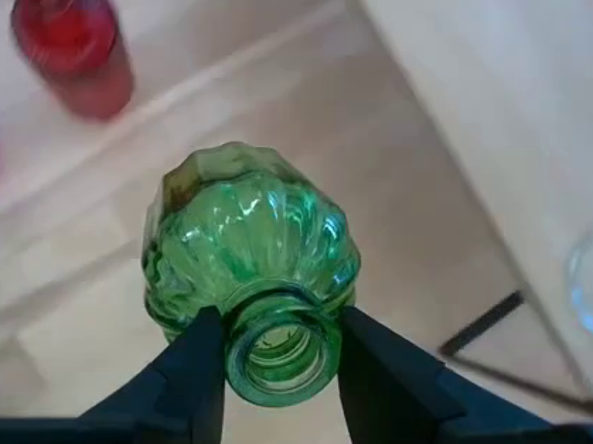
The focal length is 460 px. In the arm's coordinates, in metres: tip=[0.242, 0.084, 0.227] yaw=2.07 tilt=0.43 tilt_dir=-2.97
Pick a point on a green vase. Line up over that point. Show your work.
Green vase: pixel (252, 255)
Going straight down, the gripper lands at: (278, 326)
Gap right in the picture: about -0.006 m
Gap up in the picture: about 0.017 m
Picture right, in the arm's axes = (cos(yaw), sin(yaw)) = (cos(2.07), sin(2.07)) = (-0.479, 0.878)
Picture up, in the arm's axes = (-sin(yaw), cos(yaw)) = (-0.878, -0.479)
Move = gap right * picture right + gap up * picture up = -0.006 * (-0.479, 0.878) + 0.017 * (-0.878, -0.479) = (-0.012, -0.013) m
Goal = tip + move = (0.242, 0.084) + (-0.012, -0.013) = (0.230, 0.071) m
Length of the move = sqrt((-0.012)^2 + (-0.013)^2) = 0.018 m
Lined up before the move (within 0.02 m)? 0.018 < 0.02, so yes
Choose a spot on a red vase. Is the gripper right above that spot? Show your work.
Red vase: pixel (67, 31)
Going straight down, the gripper lands at: (278, 326)
Gap right in the picture: about -0.079 m
Gap up in the picture: about 0.137 m
Picture right, in the arm's axes = (cos(yaw), sin(yaw)) = (cos(2.07), sin(2.07)) = (-0.479, 0.878)
Picture up, in the arm's axes = (-sin(yaw), cos(yaw)) = (-0.878, -0.479)
Move = gap right * picture right + gap up * picture up = -0.079 * (-0.479, 0.878) + 0.137 * (-0.878, -0.479) = (-0.082, -0.135) m
Goal = tip + move = (0.242, 0.084) + (-0.082, -0.135) = (0.160, -0.051) m
Length of the move = sqrt((-0.082)^2 + (-0.135)^2) = 0.158 m
Lined up (within 0.02 m)? 0.158 >= 0.02, so no
